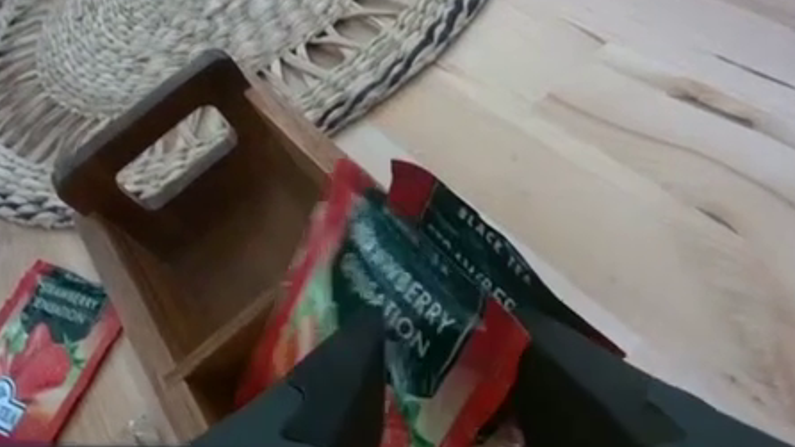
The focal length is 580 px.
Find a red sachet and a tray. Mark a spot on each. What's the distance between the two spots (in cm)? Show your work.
Red sachet: pixel (4, 406), depth ≈ 21.5 cm
Tray: pixel (189, 250), depth ≈ 21.4 cm
Offset in the image plane ≈ 9.2 cm
Depth offset = 21.5 − 21.4 = 0.1 cm
Distance = √(offset in the image plane² + depth offset²) = √(9.2² + 0.1²) = 9.2 cm
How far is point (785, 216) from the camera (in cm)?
16.8
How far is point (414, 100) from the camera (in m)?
0.24
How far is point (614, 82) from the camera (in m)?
0.21
